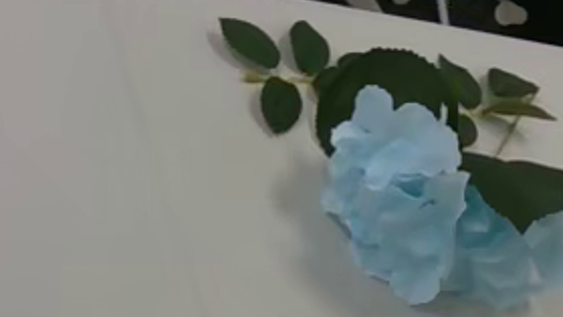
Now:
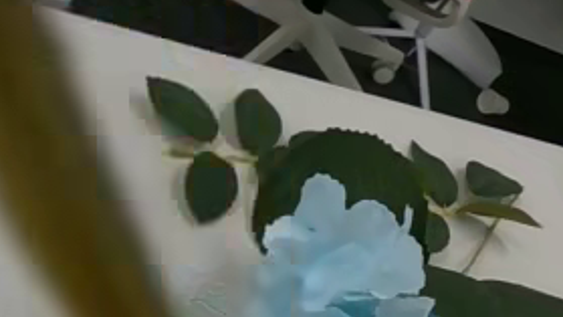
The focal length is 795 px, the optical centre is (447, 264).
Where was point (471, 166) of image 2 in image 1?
[492, 73]
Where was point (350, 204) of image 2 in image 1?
[396, 107]
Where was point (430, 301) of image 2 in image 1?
[467, 175]
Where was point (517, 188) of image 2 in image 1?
[534, 88]
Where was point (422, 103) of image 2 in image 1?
[441, 20]
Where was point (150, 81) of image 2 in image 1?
[222, 21]
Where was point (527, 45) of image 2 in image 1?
out of view
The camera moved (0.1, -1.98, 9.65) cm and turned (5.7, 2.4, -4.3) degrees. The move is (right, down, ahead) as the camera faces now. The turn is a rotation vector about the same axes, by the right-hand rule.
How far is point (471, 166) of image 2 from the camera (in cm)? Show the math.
Match in image 1: (492, 73)
Lens distortion: small
With the camera's turn undone = (492, 73) rotated by (-5.7, -2.4, 4.3) degrees = (469, 158)
Parallax in y = 158 − 166 = -8 px, too small to triangulate
Estimated depth ≈ 57.9 cm
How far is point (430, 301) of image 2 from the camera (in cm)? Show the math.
Match in image 1: (467, 175)
Lens distortion: small
With the camera's turn undone = (467, 175) rotated by (-5.7, -2.4, 4.3) degrees = (437, 255)
Parallax in y = 255 − 301 = -46 px
Pixels from centre = 255 − 264 = -9 px
Depth = (focal length × move down − pixels from centre × move ahead) / parallax = (795 × (-1.98) − (-9) × 9.65) / (-46) = (-1574.1 − (-86.85)) / (-46) = -1487.25 / (-46) = 32.3 cm
